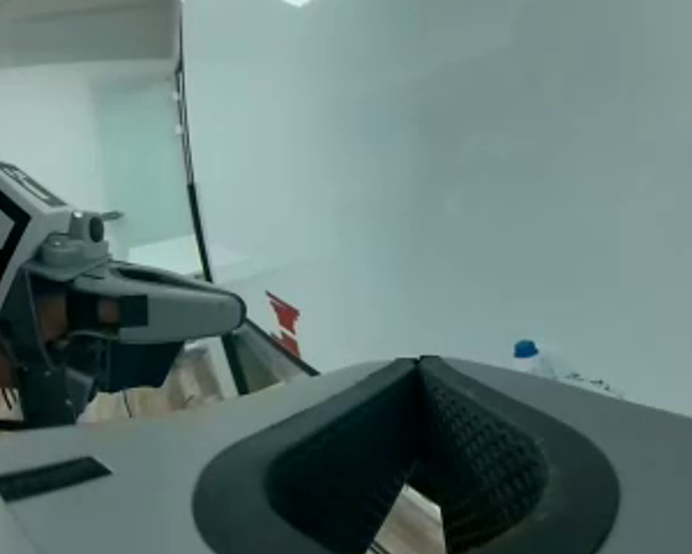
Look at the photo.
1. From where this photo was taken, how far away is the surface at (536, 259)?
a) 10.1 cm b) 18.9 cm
b
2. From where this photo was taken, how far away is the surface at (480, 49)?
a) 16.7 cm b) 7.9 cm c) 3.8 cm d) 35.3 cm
a
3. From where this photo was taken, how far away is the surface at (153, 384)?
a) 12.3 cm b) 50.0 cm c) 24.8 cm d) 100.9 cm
c
